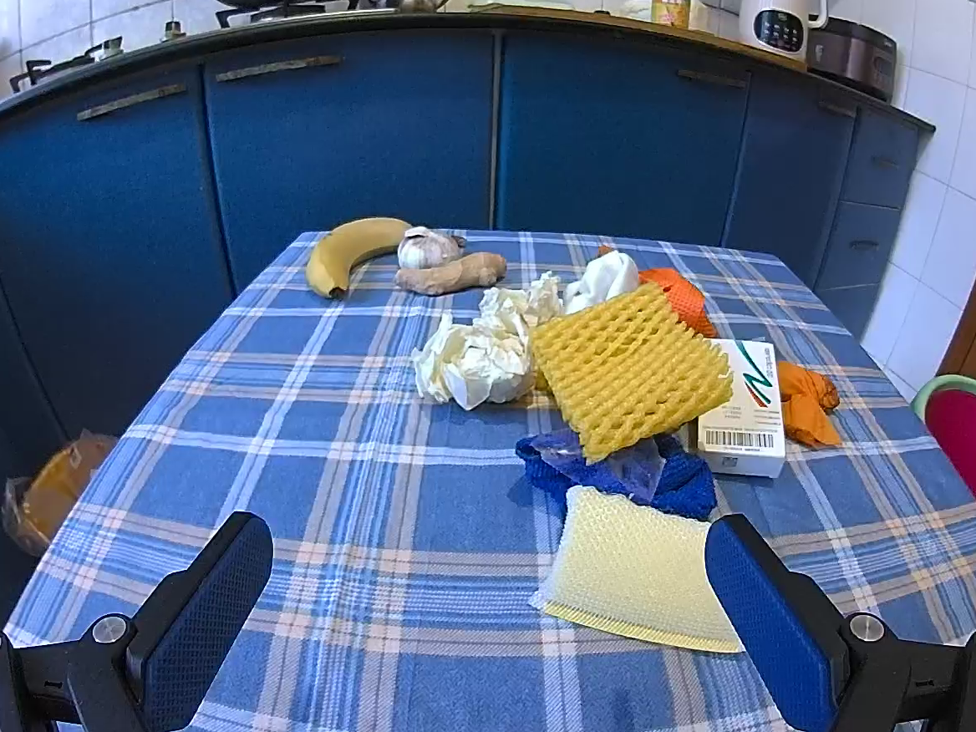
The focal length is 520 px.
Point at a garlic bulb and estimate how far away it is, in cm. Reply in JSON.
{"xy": [426, 248], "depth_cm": 42.4}
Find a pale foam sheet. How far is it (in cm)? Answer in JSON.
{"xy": [635, 578], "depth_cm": 18.2}
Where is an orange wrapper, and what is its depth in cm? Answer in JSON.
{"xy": [806, 403], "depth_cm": 27.9}
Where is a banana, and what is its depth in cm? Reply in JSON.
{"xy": [351, 248], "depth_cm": 44.0}
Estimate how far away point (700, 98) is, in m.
0.709
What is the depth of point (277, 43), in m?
0.491
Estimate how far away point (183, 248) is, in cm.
58.2
